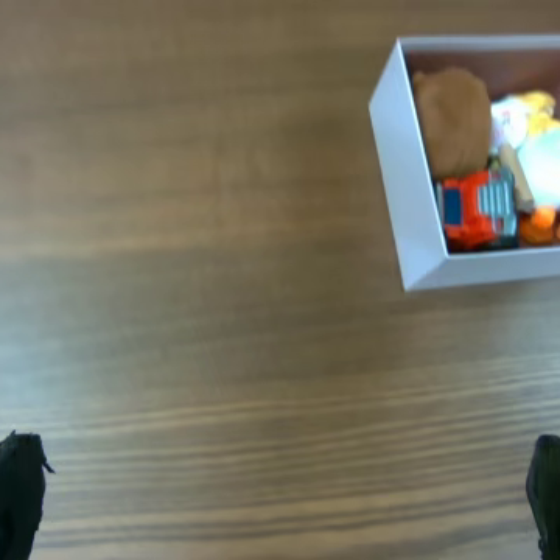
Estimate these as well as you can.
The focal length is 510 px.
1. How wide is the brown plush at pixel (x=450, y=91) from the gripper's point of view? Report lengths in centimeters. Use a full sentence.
The brown plush at pixel (x=450, y=91) measures 5.5 centimeters across.
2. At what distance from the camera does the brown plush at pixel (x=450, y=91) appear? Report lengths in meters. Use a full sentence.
The brown plush at pixel (x=450, y=91) is at a depth of 0.404 meters.
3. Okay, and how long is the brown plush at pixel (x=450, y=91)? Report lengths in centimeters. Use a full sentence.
Measured along its longest side, the brown plush at pixel (x=450, y=91) is about 8.9 centimeters.
